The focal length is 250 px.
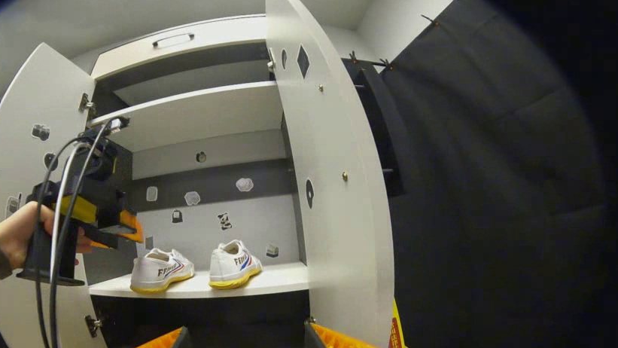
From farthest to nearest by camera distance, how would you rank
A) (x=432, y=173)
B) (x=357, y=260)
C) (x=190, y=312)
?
(x=432, y=173)
(x=190, y=312)
(x=357, y=260)

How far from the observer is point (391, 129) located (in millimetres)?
1048

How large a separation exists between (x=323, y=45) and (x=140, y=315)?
0.789m

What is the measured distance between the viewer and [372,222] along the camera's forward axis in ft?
0.526

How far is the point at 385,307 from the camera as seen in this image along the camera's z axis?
0.144 metres

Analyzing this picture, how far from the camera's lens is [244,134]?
73.1 cm

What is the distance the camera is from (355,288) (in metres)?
0.183

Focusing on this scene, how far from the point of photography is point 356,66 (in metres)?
1.185

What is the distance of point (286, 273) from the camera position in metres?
0.461

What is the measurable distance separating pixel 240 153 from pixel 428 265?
2.849ft

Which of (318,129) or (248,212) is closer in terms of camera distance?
(318,129)

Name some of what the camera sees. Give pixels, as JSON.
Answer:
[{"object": "cabinet shelf", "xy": [280, 279]}]

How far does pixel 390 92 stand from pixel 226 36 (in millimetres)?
893

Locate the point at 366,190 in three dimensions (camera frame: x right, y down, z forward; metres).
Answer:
(0.041, 0.012, 0.169)

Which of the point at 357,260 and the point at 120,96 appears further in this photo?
the point at 120,96

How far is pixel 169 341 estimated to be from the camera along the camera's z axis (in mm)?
91

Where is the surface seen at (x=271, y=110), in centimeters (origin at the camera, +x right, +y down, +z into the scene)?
(-9.2, -19.7, 62.7)

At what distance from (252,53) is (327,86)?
48.8cm
